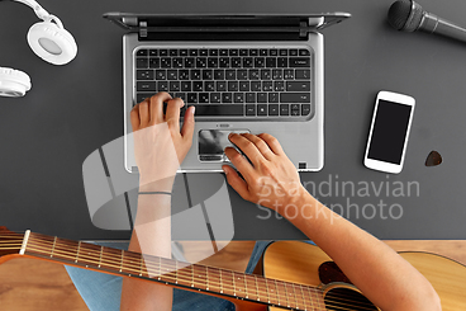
Distance, the silver laptop lid at (226, 23) to the white headphones at (37, 38)?
A) 27.9 cm B) 17.6 cm C) 70.1 cm D) 44.2 cm
Answer: A
Estimate depth: the silver laptop lid at (226, 23).
A) 64.0 cm B) 39.6 cm C) 24.5 cm D) 15.1 cm
Answer: A
Find the distance between the laptop keyboard at (229, 80) and the camera.
A) 64.8 cm B) 30.7 cm
Answer: A
In the actual world, the laptop at (231, 79) is how far from the laptop keyboard at (229, 80)? Measure in cm.
Answer: 0.3 cm
Camera-to-microphone at (436, 24) range?
A) 117.8 cm B) 65.6 cm
Answer: B
